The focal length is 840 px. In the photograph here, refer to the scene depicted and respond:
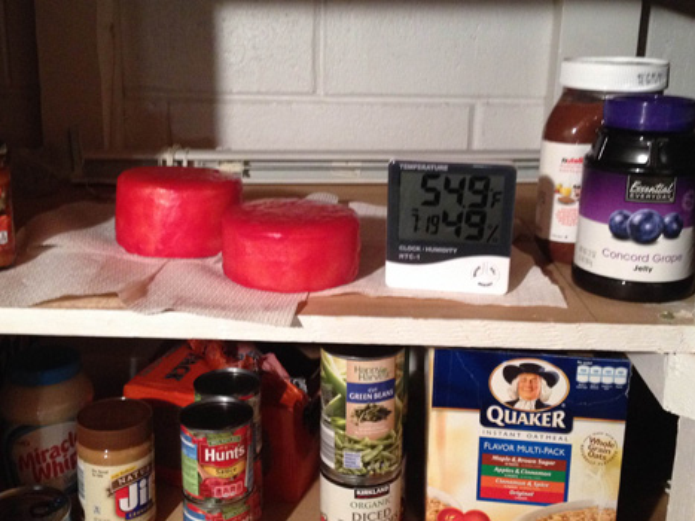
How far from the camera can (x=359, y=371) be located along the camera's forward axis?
30.1 inches

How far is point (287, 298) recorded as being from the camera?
71 cm

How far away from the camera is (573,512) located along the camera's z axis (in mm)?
795

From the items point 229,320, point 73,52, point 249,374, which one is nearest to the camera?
point 229,320

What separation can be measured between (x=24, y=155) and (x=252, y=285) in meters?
0.49

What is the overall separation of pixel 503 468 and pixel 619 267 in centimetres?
22

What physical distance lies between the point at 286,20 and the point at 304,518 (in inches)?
25.1

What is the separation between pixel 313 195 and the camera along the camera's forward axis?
97 centimetres

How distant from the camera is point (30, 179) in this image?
3.45 feet

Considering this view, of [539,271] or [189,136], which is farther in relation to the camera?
[189,136]

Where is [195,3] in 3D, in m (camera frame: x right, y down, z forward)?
(-0.20, -0.34, 1.11)

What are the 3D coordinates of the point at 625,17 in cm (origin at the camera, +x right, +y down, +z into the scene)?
(36, -32, 110)

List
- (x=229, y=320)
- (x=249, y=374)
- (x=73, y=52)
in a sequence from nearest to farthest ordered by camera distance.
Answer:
(x=229, y=320) → (x=249, y=374) → (x=73, y=52)

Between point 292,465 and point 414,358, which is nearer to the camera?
point 292,465

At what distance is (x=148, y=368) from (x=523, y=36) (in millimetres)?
653

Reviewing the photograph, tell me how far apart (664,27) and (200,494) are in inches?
33.7

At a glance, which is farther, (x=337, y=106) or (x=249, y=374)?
(x=337, y=106)

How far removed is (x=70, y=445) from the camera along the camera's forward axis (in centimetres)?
87

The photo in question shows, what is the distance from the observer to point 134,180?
0.79 m

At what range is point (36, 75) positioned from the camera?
1143 millimetres

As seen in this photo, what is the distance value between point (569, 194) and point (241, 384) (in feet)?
1.21

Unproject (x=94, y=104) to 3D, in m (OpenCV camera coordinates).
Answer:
(-0.34, -0.21, 1.11)

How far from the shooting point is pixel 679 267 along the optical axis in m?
0.69
